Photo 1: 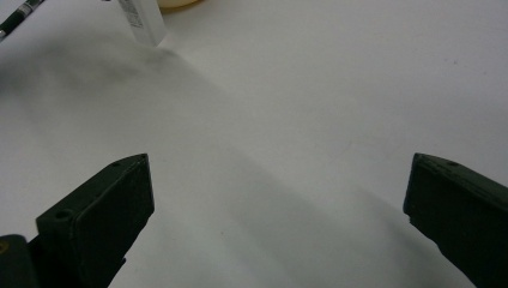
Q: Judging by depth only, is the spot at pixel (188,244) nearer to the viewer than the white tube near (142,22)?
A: Yes.
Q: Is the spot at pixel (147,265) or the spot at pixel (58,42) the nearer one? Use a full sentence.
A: Depth-wise, of the spot at pixel (147,265) and the spot at pixel (58,42), the nearer is the spot at pixel (147,265).
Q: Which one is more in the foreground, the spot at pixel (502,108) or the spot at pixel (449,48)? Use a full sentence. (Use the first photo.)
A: Comparing the spot at pixel (502,108) and the spot at pixel (449,48), the smaller distance from the camera belongs to the spot at pixel (502,108).
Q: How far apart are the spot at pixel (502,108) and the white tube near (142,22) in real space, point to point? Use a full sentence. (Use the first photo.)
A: The vector from the spot at pixel (502,108) to the white tube near (142,22) has a length of 9 inches.
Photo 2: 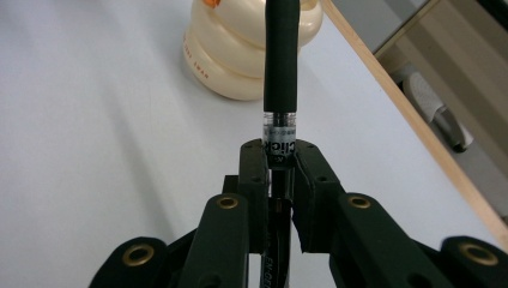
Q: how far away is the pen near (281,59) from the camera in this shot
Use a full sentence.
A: In this image, the depth of the pen near (281,59) is roughly 3 inches.
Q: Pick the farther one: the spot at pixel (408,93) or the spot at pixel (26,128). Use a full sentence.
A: Between the spot at pixel (408,93) and the spot at pixel (26,128), the more distant from the lens is the spot at pixel (408,93).
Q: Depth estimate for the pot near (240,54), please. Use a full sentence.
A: Along the camera's viewing axis, the pot near (240,54) is 8 inches out.
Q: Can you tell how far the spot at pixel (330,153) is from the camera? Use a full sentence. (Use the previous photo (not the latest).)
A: The spot at pixel (330,153) has a depth from the camera of 5 inches.
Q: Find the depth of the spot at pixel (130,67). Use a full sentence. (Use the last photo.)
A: The photo places the spot at pixel (130,67) at a depth of 9 inches.
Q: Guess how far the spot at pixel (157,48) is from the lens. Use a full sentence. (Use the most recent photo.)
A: The distance between the lens and the spot at pixel (157,48) is 10 inches.
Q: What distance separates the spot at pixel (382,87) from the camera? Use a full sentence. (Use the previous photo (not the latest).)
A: From where the picture was taken, the spot at pixel (382,87) is about 6 inches away.
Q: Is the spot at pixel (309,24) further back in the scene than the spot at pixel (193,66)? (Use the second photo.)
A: No.
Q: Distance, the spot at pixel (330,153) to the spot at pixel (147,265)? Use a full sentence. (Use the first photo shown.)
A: In the real scene, the spot at pixel (330,153) and the spot at pixel (147,265) are separated by 4 inches, point to point.
